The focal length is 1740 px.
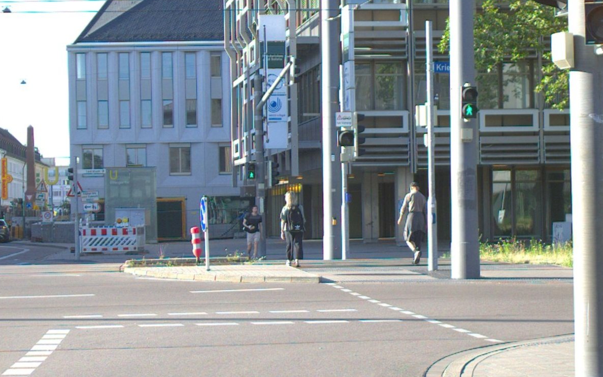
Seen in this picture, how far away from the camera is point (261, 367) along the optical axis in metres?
15.5

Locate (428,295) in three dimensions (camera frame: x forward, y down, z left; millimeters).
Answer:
(25838, 1568, -1877)

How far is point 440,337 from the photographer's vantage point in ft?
62.9

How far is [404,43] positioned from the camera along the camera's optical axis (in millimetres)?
66976

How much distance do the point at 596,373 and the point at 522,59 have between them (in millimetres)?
53589

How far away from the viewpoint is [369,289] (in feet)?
87.9

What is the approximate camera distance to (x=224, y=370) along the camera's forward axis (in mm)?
15341

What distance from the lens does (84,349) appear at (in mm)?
17811

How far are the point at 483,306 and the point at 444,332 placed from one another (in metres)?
4.09

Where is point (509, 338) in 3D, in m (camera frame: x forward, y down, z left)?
(19.14, 1.64, -2.29)

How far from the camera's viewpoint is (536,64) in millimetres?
67989

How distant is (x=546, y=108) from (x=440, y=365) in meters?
51.6

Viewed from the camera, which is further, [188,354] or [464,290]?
[464,290]

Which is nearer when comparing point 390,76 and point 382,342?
point 382,342

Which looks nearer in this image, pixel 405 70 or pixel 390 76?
pixel 390 76

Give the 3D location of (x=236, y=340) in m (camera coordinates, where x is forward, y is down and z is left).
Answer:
(18.75, 1.64, 0.71)

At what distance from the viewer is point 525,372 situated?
49.5 ft

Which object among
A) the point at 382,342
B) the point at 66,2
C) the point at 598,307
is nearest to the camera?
the point at 382,342

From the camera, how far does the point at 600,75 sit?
68680 millimetres

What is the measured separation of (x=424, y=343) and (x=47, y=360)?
4139 mm

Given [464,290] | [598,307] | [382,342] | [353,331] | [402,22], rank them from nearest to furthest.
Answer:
[382,342]
[353,331]
[598,307]
[464,290]
[402,22]

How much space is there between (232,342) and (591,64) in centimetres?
4584

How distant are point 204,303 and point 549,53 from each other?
43972 millimetres
